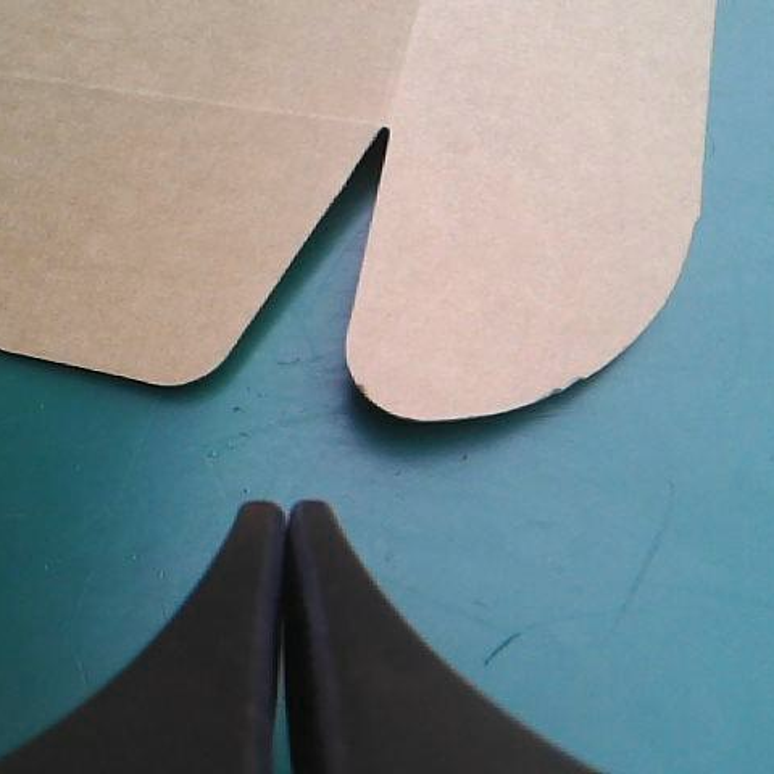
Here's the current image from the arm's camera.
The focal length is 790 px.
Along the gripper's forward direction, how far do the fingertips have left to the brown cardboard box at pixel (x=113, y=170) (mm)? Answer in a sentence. Along the tool axis, the brown cardboard box at pixel (x=113, y=170) sits beyond the tool tip by 168 mm.
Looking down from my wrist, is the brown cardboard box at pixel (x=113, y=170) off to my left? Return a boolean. true
